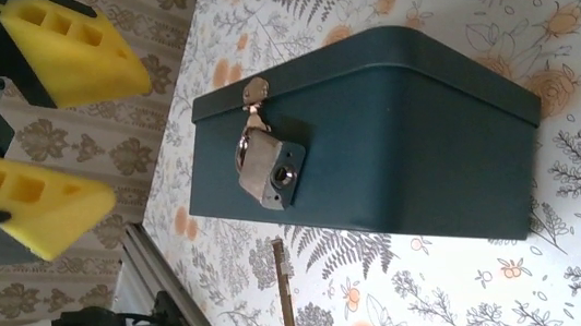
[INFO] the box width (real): 3.0 in.
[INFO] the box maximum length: 7.7 in.
